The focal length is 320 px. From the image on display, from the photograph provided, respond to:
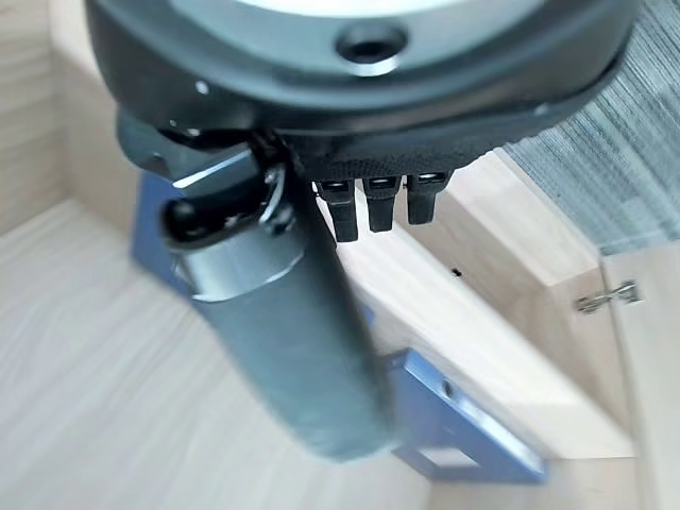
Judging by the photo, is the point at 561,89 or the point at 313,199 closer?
the point at 561,89

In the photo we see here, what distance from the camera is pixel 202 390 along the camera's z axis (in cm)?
48.2

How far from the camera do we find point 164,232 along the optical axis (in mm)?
61

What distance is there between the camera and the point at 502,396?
1.501 ft

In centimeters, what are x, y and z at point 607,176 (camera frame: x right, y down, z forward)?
(53.1, -17.6, 63.6)

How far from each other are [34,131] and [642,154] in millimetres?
946

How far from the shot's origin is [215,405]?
48.3 centimetres

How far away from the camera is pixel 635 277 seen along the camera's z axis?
1.814ft

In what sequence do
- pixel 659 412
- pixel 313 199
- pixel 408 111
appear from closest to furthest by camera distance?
pixel 408 111 → pixel 313 199 → pixel 659 412

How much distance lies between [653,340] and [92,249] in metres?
0.841

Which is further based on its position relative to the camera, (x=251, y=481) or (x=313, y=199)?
(x=251, y=481)

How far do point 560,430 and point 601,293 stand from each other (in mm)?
270

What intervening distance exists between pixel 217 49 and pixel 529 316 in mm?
730

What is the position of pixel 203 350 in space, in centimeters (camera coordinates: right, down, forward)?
(-21.3, 13.3, 50.6)

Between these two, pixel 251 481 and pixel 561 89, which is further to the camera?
pixel 251 481

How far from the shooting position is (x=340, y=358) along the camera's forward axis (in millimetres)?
77

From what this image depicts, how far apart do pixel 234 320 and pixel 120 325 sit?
49.7cm

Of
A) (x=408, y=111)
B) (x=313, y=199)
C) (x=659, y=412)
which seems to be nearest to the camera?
(x=408, y=111)

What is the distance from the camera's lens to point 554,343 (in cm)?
56.3

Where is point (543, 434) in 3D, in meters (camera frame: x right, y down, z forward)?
(0.294, 0.242, 0.463)

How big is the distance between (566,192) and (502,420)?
1.623ft

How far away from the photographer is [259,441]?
1.629 ft

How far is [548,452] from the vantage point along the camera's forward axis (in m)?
0.462
